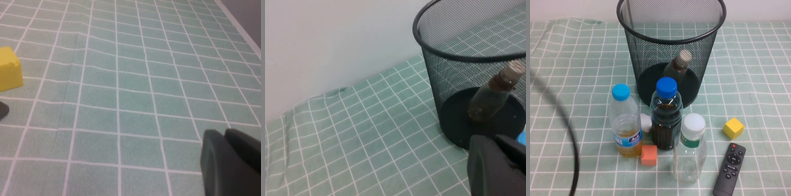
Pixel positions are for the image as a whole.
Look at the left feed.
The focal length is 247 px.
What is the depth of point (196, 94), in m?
0.385
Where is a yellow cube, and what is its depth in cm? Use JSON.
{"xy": [8, 67], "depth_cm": 29.1}
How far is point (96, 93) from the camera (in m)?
0.339
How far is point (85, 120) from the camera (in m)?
0.299
